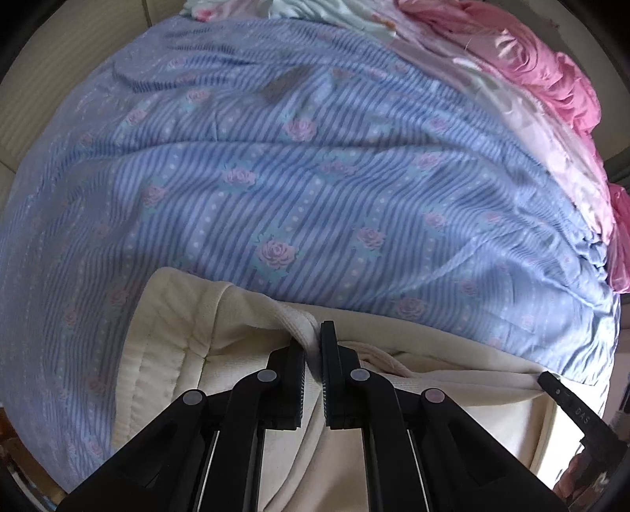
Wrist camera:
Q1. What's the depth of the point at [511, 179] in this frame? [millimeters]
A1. Approximately 175 millimeters.

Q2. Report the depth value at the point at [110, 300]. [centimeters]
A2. That's 14.1 centimeters.

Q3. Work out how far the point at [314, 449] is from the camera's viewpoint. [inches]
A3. 4.5 inches, roughly.

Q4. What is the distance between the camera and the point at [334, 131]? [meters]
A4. 0.156 meters or so.

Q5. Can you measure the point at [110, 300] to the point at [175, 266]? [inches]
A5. Straight line: 2.8 inches.

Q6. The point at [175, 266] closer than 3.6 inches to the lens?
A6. No.

